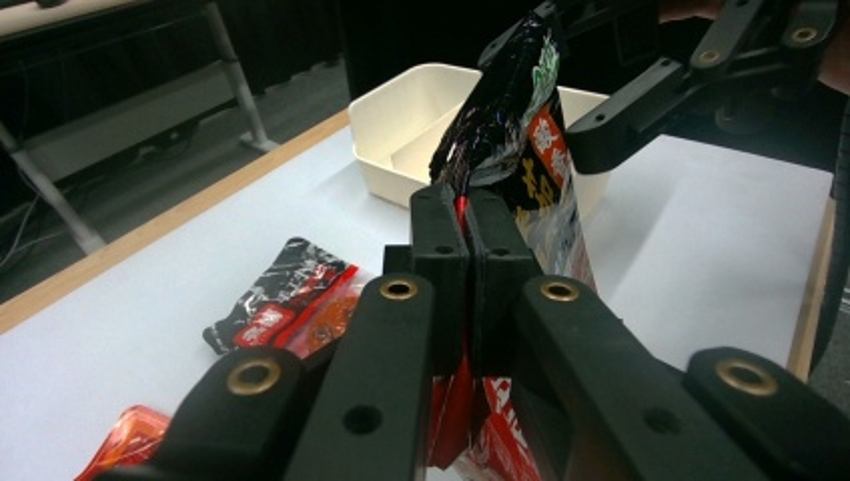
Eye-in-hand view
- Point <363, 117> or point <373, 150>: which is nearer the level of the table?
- point <373, 150>
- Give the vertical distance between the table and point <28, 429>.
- 0.0 cm
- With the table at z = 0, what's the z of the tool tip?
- 19.7 cm
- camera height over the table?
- 26.6 cm
